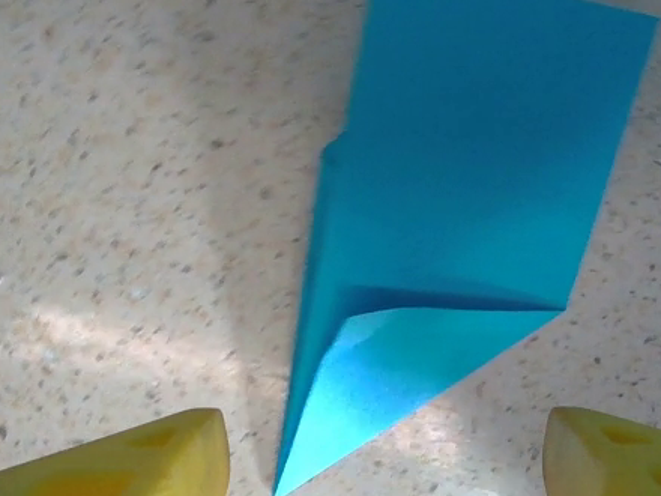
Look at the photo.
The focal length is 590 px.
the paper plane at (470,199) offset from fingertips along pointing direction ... 10.1 centimeters
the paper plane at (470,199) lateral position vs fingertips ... right: 2.8 centimeters
